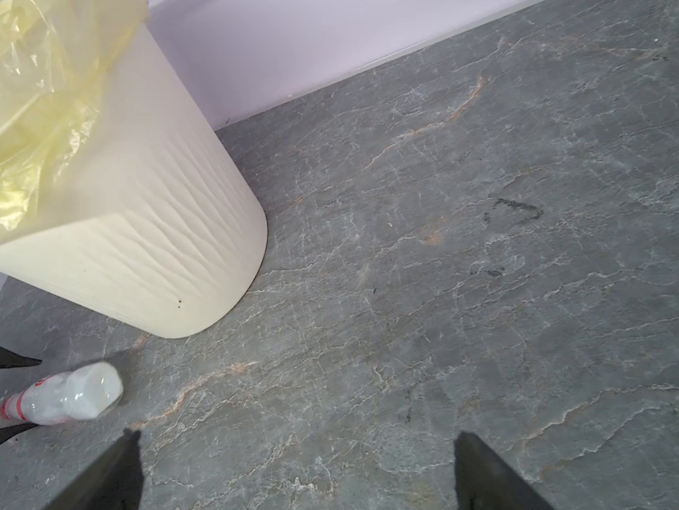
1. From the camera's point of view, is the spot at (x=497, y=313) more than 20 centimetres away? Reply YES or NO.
YES
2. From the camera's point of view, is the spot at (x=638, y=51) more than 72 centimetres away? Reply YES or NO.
NO
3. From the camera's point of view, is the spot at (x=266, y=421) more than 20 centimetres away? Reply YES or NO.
YES
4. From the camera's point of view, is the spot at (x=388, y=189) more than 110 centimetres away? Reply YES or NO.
NO
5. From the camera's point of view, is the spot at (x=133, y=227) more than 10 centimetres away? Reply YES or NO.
YES
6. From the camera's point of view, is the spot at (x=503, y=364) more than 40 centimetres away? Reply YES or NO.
NO
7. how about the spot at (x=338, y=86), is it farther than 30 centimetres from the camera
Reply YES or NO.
YES
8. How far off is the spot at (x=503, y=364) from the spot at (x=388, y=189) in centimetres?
Roughly 21.1 centimetres.
